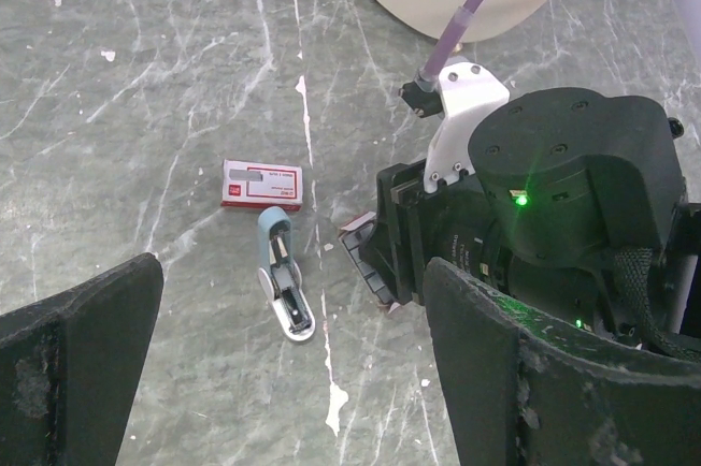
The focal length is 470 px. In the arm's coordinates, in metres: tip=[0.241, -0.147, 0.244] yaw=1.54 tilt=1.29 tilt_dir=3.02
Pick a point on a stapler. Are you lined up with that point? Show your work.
Stapler: pixel (281, 273)
Where the gripper would land if it went straight down: (210, 342)
Offset right in the image ≈ 0.048 m
Offset up in the image ≈ 0.055 m
Image right, in the arm's axes = (cos(yaw), sin(yaw)) = (cos(1.54), sin(1.54)) = (0.031, 1.000)
Image up, in the arm's axes = (-sin(yaw), cos(yaw)) = (-1.000, 0.031)
Move = offset right × image right + offset up × image up = 0.048 × (0.031, 1.000) + 0.055 × (-1.000, 0.031) = (-0.054, 0.050) m
Goal = tip + move = (0.241, -0.147) + (-0.054, 0.050) = (0.187, -0.097) m
Distance to move = √((-0.054)² + 0.050²) = 0.074 m
Lined up (within 0.02 m)? 0.074 ≥ 0.02, so no
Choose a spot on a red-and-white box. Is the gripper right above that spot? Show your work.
Red-and-white box: pixel (261, 186)
Where the gripper would land if it went straight down: (210, 342)
Offset right in the image ≈ 0.029 m
Offset up in the image ≈ 0.129 m
Image right, in the arm's axes = (cos(yaw), sin(yaw)) = (cos(1.54), sin(1.54)) = (0.031, 1.000)
Image up, in the arm's axes = (-sin(yaw), cos(yaw)) = (-1.000, 0.031)
Move = offset right × image right + offset up × image up = 0.029 × (0.031, 1.000) + 0.129 × (-1.000, 0.031) = (-0.128, 0.033) m
Goal = tip + move = (0.241, -0.147) + (-0.128, 0.033) = (0.113, -0.114) m
Distance to move = √((-0.128)² + 0.033²) = 0.132 m
Lined up (within 0.02 m)? 0.132 ≥ 0.02, so no
